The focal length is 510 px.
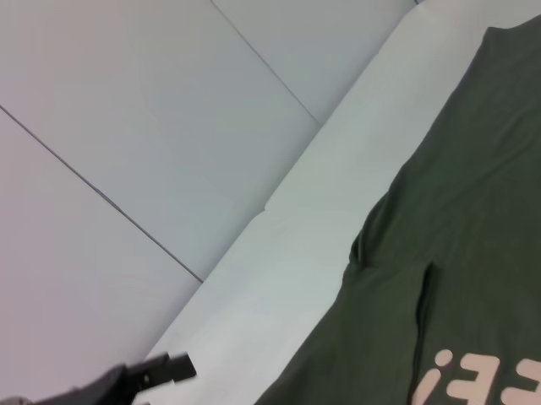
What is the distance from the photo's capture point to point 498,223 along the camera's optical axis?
1.381 feet

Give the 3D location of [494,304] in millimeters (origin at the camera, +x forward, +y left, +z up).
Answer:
(365, -155, -71)

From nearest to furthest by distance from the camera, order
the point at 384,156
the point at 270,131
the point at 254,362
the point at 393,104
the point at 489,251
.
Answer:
1. the point at 489,251
2. the point at 254,362
3. the point at 384,156
4. the point at 393,104
5. the point at 270,131

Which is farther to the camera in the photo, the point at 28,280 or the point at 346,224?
the point at 28,280

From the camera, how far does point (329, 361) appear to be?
444mm

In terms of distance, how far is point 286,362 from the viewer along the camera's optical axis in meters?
0.508

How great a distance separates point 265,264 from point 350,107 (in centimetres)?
37.7

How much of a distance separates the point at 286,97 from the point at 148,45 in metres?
0.268

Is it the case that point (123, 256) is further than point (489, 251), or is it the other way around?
point (123, 256)

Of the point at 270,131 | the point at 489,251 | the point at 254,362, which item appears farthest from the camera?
the point at 270,131

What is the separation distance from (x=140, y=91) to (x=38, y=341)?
411 millimetres

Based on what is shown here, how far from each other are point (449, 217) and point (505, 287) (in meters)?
0.117

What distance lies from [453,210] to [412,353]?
0.154m

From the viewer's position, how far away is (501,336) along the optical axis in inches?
13.47

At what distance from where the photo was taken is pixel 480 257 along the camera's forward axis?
0.407 m

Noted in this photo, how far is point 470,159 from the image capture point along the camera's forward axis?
1.709ft

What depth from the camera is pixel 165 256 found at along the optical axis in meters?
0.847

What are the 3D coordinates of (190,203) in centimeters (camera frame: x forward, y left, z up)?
(87.1, 14.4, 0.1)

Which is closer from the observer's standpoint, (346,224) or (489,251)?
(489,251)

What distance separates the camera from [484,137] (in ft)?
1.742

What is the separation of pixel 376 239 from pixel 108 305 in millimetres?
467

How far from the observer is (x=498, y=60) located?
0.626 metres

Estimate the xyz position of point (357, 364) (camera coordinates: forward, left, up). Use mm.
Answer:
(417, -66, -130)
